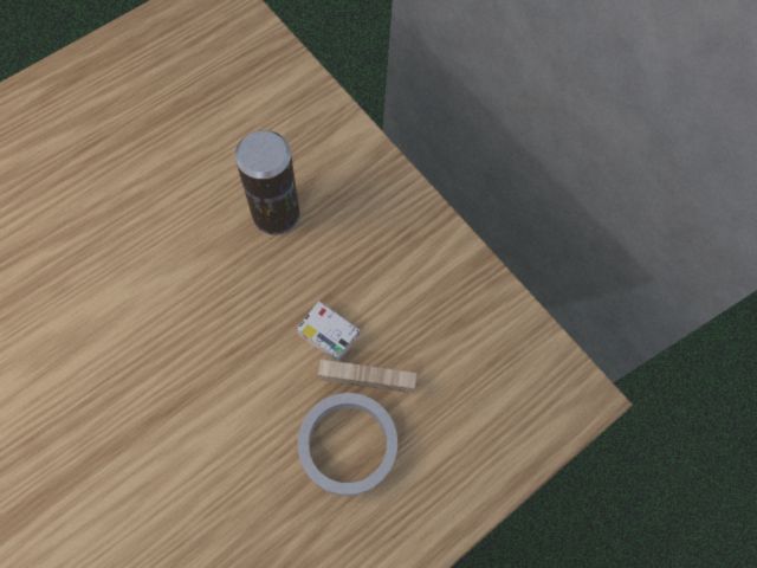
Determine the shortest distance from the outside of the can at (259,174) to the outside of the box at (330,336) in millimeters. Around 93 mm
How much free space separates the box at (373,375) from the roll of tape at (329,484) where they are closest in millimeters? Around 13 mm
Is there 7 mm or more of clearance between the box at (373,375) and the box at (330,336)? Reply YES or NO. NO
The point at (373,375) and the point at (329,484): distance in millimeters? Around 113 mm
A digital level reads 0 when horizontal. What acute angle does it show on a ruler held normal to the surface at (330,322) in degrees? Around 90 deg
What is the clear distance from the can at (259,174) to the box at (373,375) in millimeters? Around 154 mm
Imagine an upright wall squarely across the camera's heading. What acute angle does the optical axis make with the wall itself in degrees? Around 21 deg
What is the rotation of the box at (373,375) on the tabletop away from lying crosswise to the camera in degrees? Around 8 deg
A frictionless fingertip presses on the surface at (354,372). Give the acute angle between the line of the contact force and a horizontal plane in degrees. Around 89 deg
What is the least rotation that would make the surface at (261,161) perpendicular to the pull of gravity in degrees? Around 0 deg
